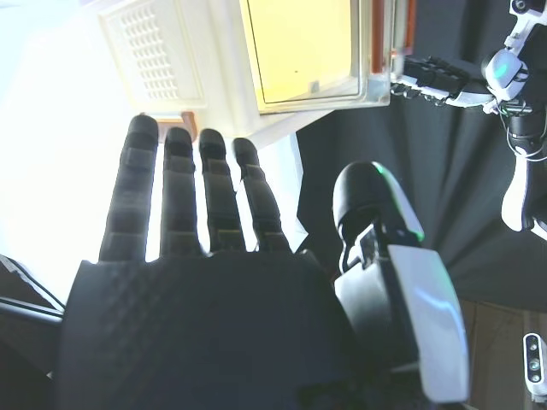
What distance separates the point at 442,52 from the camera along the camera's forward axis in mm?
757

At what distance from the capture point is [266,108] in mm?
217

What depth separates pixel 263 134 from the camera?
223mm
